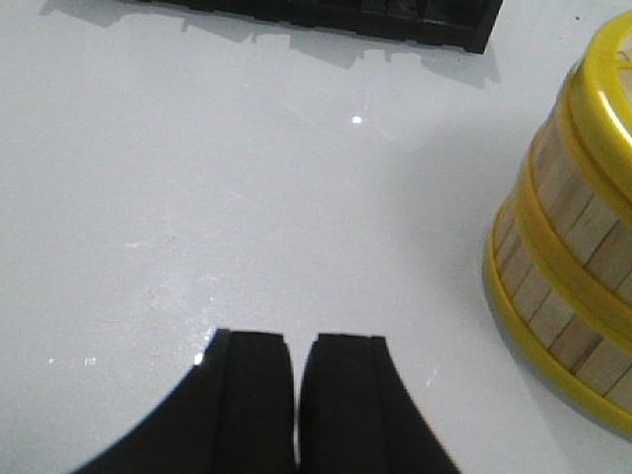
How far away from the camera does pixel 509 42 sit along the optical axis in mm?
633

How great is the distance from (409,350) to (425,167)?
16.7 centimetres

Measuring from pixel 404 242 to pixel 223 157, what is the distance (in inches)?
5.59

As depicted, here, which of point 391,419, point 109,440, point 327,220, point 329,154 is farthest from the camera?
point 329,154

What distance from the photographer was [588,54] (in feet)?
1.11

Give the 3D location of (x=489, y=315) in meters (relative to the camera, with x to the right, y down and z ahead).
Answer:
(0.106, 0.048, 0.396)

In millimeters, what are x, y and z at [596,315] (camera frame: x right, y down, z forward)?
(139, 39, 325)

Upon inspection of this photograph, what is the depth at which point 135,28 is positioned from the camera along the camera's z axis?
0.55 m

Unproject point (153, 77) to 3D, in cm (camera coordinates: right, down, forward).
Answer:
(-13.0, -12.7, 50.9)

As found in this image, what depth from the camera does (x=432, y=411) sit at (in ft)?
1.13

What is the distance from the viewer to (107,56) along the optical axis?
0.52 m

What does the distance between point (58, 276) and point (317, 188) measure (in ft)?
0.59

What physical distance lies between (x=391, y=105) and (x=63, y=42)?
0.27m

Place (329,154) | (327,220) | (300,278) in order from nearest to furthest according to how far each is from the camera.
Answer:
(300,278)
(327,220)
(329,154)

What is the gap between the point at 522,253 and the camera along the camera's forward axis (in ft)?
1.21

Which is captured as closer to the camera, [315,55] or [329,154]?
[329,154]

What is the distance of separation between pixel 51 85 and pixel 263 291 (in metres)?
0.25

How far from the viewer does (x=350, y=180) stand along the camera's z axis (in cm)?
46.2

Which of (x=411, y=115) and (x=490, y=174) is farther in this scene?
(x=411, y=115)

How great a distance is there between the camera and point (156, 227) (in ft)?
1.32

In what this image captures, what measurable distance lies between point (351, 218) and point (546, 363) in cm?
15.1

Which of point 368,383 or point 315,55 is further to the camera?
point 315,55

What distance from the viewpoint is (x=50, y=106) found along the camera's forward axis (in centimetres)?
46.7
